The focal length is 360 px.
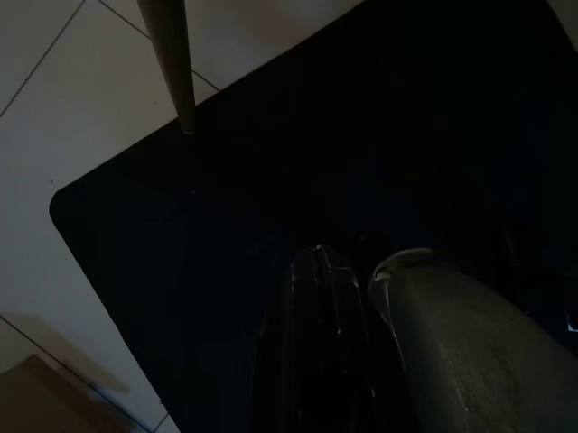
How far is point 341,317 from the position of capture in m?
0.074

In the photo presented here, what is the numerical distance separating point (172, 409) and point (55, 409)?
196mm

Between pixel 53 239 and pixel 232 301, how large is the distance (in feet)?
1.178

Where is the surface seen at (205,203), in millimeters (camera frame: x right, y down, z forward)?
(-157, -26, 659)

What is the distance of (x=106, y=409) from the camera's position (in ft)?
2.071

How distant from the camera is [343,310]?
0.249ft

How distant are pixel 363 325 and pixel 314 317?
0.034 ft

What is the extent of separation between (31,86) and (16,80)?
0.098 feet

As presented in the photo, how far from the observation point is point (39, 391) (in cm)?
54.5

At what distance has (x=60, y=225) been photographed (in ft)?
2.158

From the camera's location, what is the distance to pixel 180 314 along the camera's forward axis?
650mm

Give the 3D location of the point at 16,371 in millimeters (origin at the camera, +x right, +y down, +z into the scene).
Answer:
(-435, 244, 554)

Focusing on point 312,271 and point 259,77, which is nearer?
point 312,271

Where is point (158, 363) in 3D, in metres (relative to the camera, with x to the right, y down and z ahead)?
(-0.243, 0.269, 0.649)

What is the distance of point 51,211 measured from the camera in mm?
659

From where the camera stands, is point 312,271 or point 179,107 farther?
point 179,107

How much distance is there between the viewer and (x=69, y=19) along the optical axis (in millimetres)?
658

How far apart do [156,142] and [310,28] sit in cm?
35.7

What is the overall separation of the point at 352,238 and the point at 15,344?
2.171 feet

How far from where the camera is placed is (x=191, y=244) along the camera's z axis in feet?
2.156

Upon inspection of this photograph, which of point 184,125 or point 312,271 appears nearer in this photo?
point 312,271
